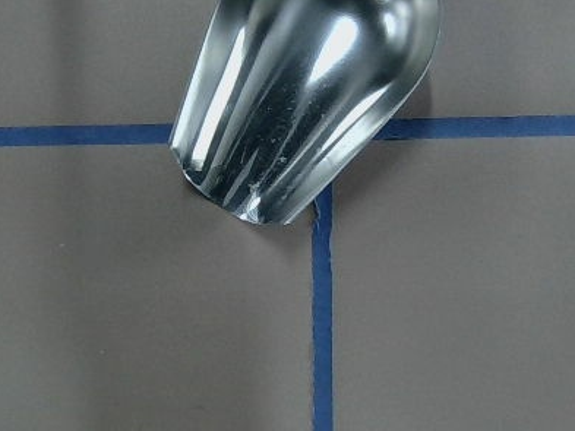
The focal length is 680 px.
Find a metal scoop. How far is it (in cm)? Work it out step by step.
Pixel: (309, 57)
Opposite edges: (218, 4), (418, 82)
Apparent size = √((418 − 218)² + (82 − 4)²) = 215 px
True size ≈ 9.6 cm
Distance = focal length × true size ÷ apparent size = 680 × 9.6 ÷ 215 = 30.4 cm
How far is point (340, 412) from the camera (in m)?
0.334
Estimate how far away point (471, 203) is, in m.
0.327
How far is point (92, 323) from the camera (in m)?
0.345
